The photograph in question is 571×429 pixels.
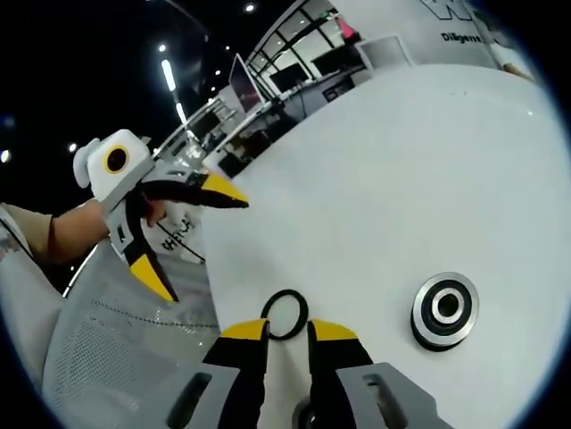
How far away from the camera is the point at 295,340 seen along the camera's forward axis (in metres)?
0.13

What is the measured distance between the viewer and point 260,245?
0.764ft

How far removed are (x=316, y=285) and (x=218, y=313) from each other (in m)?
0.13

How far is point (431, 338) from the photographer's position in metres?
0.06

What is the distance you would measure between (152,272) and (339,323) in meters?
0.14

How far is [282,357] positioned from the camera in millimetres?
121

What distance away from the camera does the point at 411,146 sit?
187 millimetres

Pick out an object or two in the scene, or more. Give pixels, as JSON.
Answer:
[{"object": "ring", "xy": [285, 315]}]

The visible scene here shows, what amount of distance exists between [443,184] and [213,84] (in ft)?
17.63

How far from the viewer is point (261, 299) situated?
0.17 metres

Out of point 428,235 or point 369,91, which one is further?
point 369,91

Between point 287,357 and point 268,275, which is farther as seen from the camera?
point 268,275

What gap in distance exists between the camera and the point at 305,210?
227 millimetres

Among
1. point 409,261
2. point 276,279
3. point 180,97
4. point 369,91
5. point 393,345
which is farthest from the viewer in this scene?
point 180,97

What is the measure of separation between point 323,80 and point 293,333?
7.153ft

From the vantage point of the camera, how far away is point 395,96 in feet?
1.05

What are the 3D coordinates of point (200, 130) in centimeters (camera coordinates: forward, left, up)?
(302.5, 169.4, 188.3)

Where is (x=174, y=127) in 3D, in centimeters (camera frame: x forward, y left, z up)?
(366.2, 287.3, 253.3)
